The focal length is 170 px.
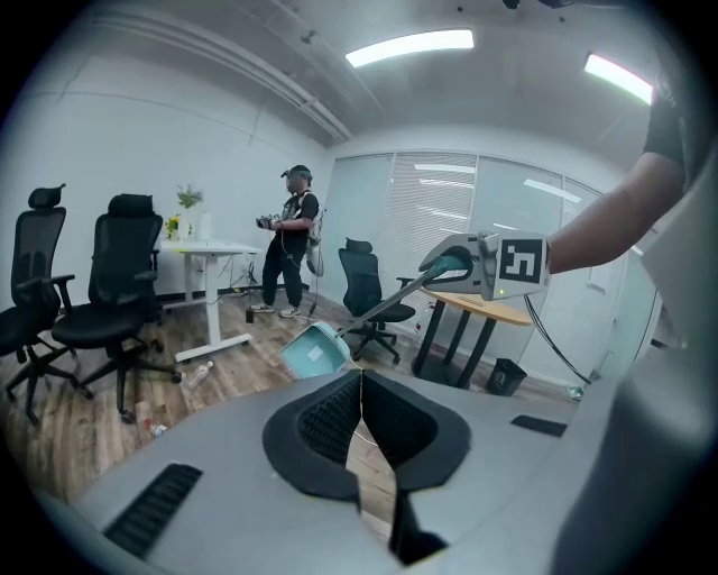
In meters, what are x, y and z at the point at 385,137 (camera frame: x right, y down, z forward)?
(0.377, -2.265, 2.074)

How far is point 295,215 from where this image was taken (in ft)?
4.91

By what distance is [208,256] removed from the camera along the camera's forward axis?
802mm

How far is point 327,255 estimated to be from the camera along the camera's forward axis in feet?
9.05

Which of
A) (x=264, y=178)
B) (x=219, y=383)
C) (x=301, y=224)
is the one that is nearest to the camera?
(x=219, y=383)

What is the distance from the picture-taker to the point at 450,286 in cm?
25.7

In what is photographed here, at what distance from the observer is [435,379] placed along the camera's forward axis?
1.28m

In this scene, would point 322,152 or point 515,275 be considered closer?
point 515,275

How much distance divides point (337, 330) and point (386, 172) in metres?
2.22

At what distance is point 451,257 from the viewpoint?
0.26m

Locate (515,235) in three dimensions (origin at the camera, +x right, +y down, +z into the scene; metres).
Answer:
(0.189, -0.063, 0.160)

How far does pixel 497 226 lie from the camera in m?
1.54

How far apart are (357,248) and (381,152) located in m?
1.61

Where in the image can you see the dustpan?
(315, 352)

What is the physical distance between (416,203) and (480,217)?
0.79 m

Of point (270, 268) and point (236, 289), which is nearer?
point (270, 268)

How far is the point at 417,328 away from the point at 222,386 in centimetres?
186.9

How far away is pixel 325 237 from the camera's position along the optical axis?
275.0 centimetres
